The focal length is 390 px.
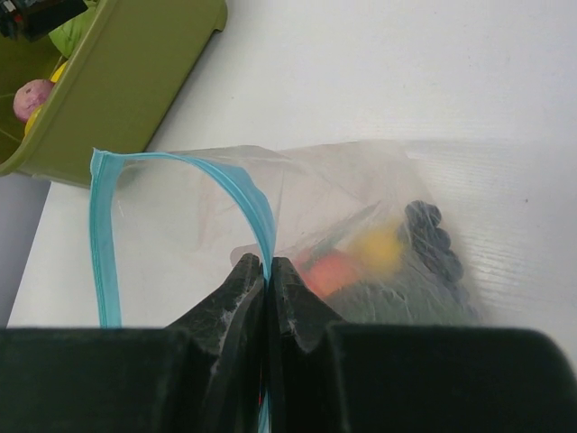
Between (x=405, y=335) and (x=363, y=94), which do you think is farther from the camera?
(x=363, y=94)

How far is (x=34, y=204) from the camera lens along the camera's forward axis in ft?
2.253

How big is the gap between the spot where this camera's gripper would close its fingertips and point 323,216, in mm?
245

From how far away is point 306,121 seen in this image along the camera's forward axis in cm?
44.4

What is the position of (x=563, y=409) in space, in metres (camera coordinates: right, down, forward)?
(0.022, 0.015, 0.032)

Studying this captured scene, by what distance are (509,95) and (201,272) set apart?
368 millimetres

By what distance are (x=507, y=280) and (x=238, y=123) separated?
341 mm

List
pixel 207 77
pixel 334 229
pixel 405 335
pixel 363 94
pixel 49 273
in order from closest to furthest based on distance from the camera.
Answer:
1. pixel 405 335
2. pixel 334 229
3. pixel 363 94
4. pixel 207 77
5. pixel 49 273

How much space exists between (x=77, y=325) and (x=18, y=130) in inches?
12.48

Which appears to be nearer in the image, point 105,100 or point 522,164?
point 522,164

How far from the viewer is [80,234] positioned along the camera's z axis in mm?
597

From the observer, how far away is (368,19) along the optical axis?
0.435 m

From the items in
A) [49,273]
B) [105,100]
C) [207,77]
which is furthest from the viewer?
[49,273]

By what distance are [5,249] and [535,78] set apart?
803mm

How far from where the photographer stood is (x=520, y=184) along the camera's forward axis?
33.0 cm

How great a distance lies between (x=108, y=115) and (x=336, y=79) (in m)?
0.276

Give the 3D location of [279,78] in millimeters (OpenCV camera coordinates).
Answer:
(-12, -170, 476)

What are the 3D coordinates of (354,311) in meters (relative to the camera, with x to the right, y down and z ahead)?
(0.054, 0.077, 0.319)

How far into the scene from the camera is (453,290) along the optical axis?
1.079ft

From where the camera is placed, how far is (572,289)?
298 millimetres

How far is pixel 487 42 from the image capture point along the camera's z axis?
0.368 metres

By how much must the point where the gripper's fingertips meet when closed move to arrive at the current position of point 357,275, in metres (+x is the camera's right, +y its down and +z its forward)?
(0.069, 0.034, 0.192)

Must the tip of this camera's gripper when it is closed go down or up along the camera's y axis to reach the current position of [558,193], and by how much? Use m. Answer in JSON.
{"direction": "up", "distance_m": 0.036}

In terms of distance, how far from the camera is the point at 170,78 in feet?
1.681

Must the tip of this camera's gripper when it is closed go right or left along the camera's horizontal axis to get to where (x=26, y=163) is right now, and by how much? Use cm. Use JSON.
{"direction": "left", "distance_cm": 28.5}

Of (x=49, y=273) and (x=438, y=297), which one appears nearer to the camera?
(x=438, y=297)

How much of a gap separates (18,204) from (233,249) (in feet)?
1.547
